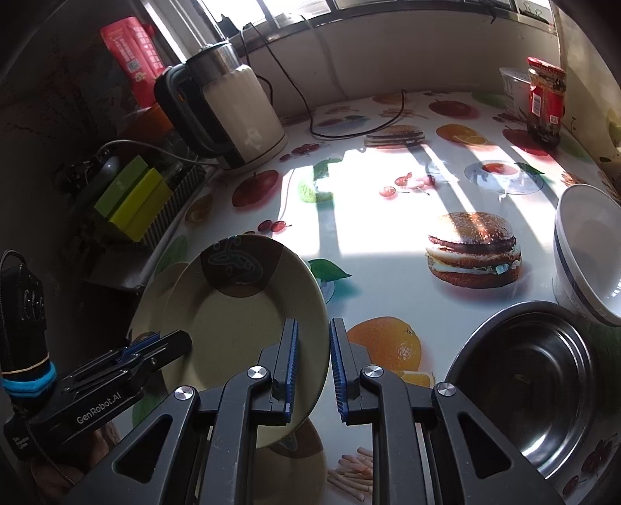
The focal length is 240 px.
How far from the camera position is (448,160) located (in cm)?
24.1

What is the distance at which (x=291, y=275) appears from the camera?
0.141 metres

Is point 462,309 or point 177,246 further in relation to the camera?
point 177,246

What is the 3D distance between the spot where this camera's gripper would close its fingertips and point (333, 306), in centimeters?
7.2

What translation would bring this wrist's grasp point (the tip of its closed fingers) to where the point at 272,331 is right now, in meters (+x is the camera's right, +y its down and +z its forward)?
(-0.024, 0.004, 0.010)

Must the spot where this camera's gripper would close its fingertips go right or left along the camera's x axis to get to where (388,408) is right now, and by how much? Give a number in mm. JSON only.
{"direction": "right", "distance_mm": 22}

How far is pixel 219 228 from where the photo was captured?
1.072 feet

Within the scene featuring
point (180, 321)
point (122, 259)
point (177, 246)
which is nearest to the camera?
point (180, 321)

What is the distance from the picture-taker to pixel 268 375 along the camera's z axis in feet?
0.256

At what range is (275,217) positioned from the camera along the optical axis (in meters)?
0.292

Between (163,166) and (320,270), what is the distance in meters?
0.487

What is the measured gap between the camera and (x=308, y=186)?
0.301 m

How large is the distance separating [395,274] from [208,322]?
155 millimetres

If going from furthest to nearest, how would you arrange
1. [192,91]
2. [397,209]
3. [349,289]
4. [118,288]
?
1. [118,288]
2. [192,91]
3. [397,209]
4. [349,289]

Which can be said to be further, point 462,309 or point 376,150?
point 376,150

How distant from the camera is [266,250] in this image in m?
0.155

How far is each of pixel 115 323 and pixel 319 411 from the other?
92.9cm

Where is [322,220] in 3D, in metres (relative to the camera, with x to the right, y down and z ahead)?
(0.013, -0.048, 0.259)

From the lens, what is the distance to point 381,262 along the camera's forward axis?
0.204m

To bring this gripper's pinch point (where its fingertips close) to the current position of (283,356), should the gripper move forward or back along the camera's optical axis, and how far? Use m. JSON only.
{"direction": "back", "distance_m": 0.039}

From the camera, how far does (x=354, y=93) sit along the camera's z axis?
44.1cm

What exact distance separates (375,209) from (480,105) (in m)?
0.364

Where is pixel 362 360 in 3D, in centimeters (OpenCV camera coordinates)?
(2.0, 3.7, 8.6)

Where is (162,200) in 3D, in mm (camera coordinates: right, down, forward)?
(-322, -138, 436)

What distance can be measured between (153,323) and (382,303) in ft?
0.943

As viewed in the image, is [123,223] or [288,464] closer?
[288,464]

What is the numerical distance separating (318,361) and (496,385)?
13.0 centimetres
